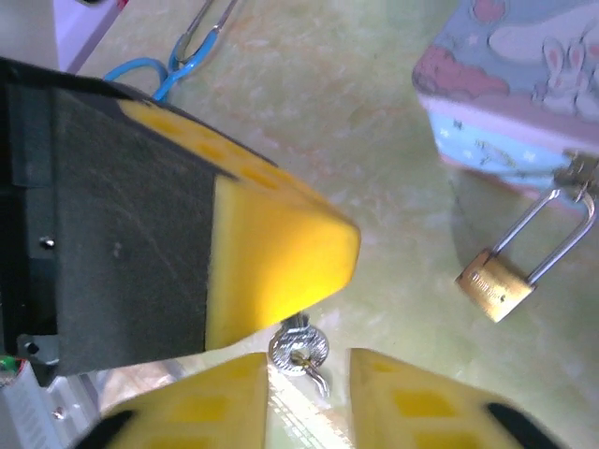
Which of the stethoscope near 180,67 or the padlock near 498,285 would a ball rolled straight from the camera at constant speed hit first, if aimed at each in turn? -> The padlock
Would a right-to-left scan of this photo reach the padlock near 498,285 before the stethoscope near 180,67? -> Yes
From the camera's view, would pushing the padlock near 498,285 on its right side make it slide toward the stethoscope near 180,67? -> Yes
